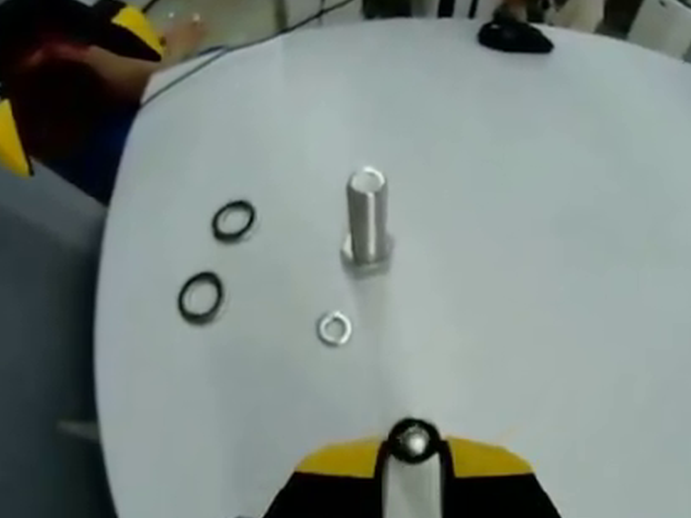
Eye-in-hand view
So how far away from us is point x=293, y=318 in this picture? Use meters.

0.201 m

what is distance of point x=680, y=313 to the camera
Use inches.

6.9 in

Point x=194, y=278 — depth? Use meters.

0.219 m

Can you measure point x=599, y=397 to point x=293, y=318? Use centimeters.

18.7 cm

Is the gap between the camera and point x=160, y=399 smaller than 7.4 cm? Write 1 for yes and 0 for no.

0

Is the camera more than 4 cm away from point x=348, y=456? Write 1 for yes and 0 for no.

1

